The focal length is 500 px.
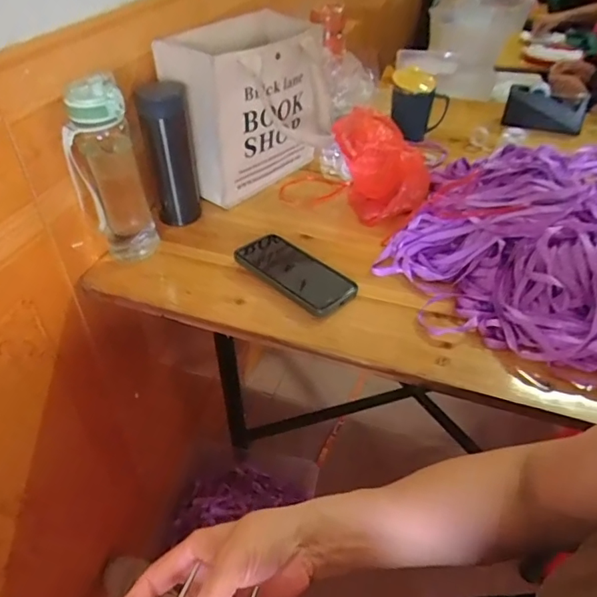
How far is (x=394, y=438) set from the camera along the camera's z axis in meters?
1.370

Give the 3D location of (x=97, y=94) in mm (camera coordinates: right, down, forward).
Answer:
(-224, -227, 558)

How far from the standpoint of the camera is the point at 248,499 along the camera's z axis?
1.094 meters

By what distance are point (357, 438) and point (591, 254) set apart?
92.1 centimetres

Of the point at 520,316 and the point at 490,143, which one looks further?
the point at 490,143

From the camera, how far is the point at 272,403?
57.74 inches

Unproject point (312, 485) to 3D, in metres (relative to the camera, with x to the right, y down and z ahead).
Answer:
(0.031, 0.426, 1.142)

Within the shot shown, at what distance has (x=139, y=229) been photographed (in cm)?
71.3

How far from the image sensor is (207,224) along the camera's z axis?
75.2 cm

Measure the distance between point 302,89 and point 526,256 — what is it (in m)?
0.426

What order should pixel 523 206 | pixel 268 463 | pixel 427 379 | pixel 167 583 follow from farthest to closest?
pixel 268 463 → pixel 523 206 → pixel 427 379 → pixel 167 583

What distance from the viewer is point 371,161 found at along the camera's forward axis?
781 mm

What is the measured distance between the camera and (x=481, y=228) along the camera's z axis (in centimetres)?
64.2

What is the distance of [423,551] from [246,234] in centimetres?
48.0

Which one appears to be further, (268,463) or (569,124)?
(268,463)

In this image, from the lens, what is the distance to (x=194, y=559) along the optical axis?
1.220 feet

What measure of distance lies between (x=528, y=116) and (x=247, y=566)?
0.964 metres

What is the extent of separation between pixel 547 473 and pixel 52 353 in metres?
0.574

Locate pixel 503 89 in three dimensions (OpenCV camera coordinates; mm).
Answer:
(758, -773, 1859)

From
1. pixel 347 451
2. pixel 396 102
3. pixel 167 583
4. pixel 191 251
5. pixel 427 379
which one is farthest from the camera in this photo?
pixel 347 451

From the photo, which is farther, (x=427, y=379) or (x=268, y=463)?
(x=268, y=463)

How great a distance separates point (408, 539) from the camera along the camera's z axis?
1.293ft

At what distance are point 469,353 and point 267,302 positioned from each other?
248mm
